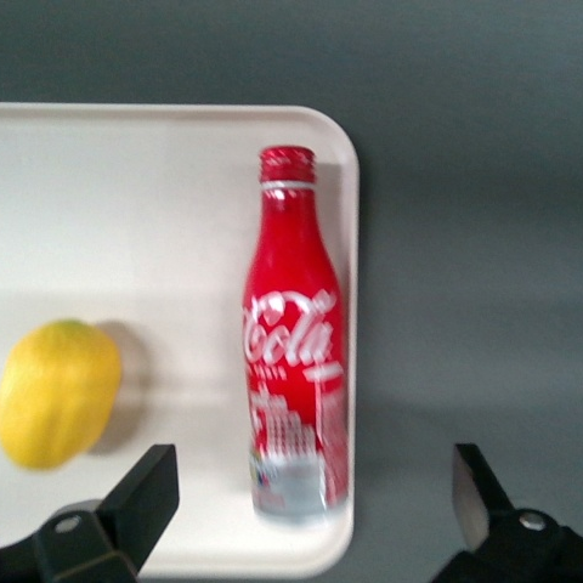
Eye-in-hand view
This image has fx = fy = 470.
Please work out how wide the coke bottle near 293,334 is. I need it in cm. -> The real width of the coke bottle near 293,334 is roughly 5.1cm.
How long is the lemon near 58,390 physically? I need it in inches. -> Taking its longest dimension, the lemon near 58,390 measures about 3.1in.
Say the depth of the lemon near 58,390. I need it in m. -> The lemon near 58,390 sits 0.234m from the camera.
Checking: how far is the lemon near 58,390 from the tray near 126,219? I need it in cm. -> A string stretched from the lemon near 58,390 to the tray near 126,219 would measure 10.1cm.
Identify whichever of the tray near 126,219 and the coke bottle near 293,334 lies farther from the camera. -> Seen from the camera, of the tray near 126,219 and the coke bottle near 293,334 the further one is the tray.
